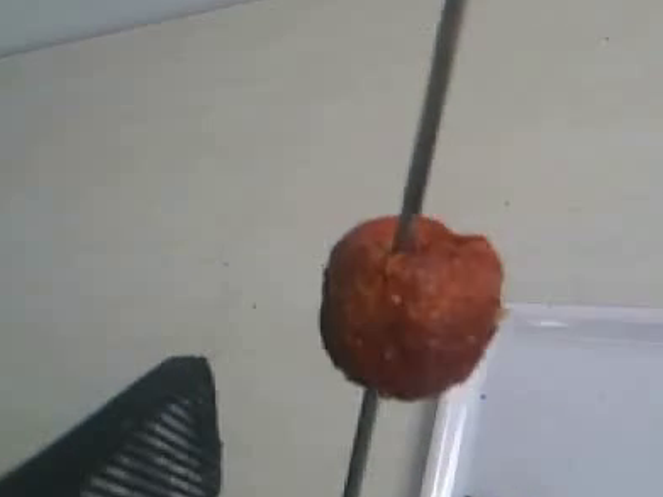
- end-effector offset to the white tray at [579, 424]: Right 58 mm; down 169 mm; forward 225 mm.
